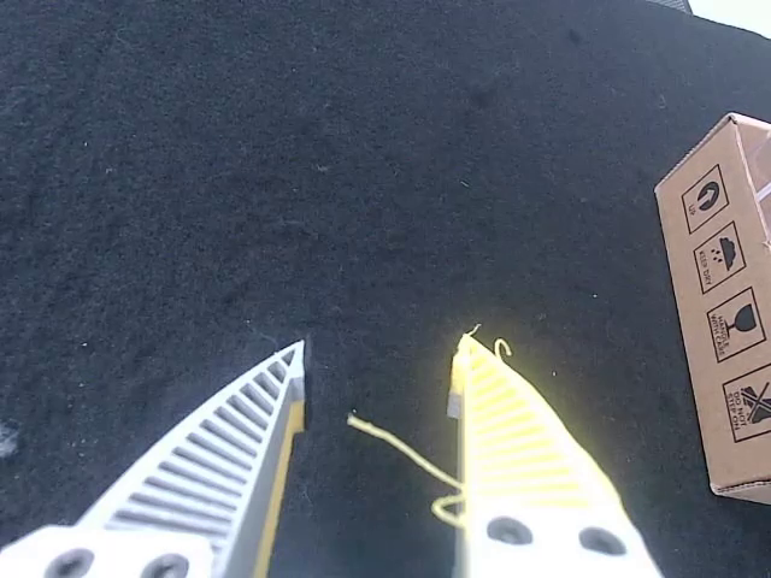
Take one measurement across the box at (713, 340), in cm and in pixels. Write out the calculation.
True size ≈ 15.3 cm
Opposite edges: (713, 129), (713, 490)
Size in pixels = 490 − 129 = 361 px
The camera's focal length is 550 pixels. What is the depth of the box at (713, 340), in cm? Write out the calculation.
Depth = focal length × true size / size in pixels = 550 × 15.3 / 361 = 23.3 cm
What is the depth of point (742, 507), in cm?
20.5
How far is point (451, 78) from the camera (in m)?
0.294
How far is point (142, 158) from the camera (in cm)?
22.5
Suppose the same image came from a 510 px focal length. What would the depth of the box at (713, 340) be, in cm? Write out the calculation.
Depth = focal length × true size / size in pixels = 510 × 15.3 / 361 = 21.6 cm
